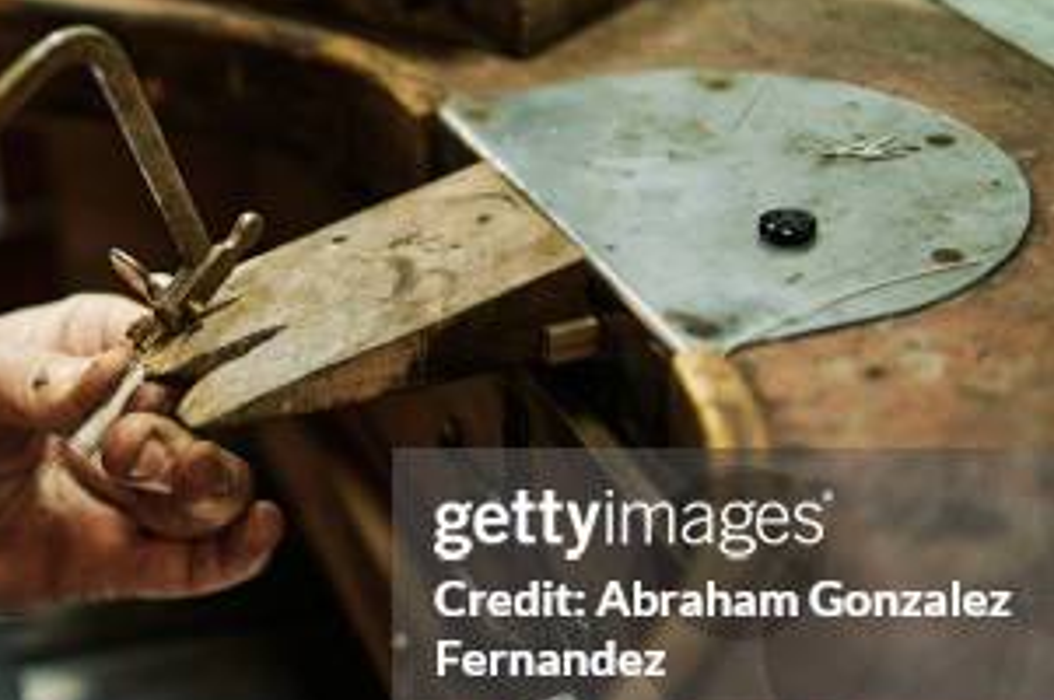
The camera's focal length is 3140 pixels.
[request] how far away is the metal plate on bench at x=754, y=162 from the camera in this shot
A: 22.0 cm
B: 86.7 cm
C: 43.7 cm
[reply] B
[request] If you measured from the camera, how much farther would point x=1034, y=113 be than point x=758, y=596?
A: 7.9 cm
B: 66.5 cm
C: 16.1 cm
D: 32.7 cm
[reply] C
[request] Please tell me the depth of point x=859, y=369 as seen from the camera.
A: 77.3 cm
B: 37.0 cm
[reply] A
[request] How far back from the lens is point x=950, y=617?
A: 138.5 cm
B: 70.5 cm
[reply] B
